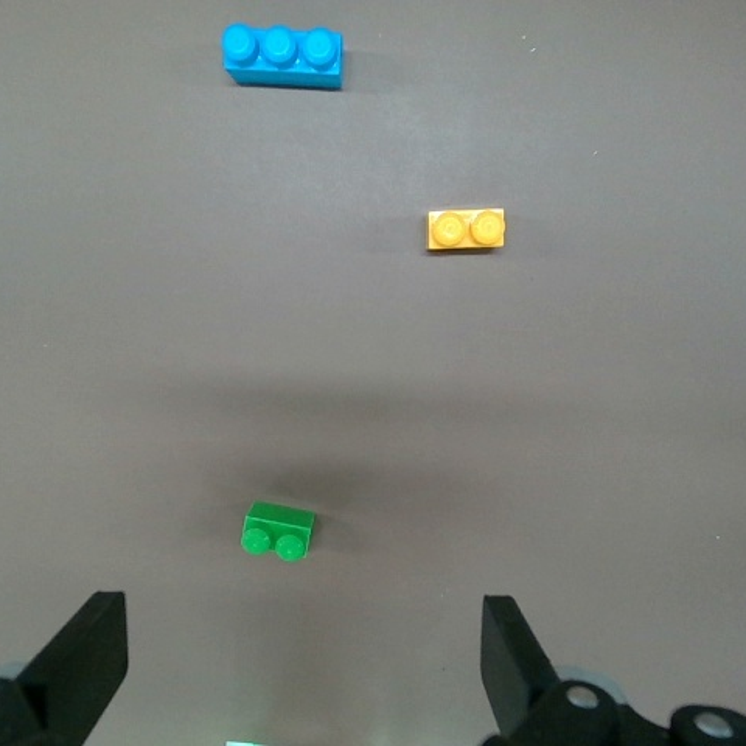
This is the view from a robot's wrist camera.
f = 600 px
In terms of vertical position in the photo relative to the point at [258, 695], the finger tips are further up.
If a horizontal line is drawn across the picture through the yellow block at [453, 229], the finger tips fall below it.
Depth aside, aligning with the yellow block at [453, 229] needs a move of 9.7 centimetres to the right and 15.5 centimetres up.
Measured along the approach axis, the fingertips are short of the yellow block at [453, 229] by 34.0 centimetres.
